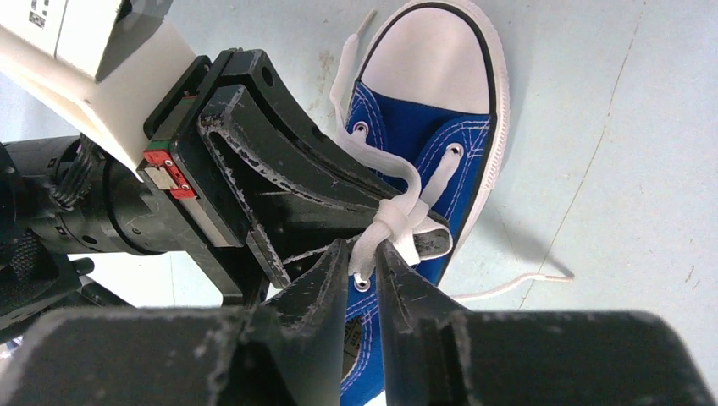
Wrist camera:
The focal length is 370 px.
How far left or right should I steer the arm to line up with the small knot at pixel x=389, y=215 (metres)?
Right: 0.012 metres

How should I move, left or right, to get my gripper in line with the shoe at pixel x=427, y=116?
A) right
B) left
A

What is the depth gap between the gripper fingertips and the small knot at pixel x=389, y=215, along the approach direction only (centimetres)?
1.3 centimetres

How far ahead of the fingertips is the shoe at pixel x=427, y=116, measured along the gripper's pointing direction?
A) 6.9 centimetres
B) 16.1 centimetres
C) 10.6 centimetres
A

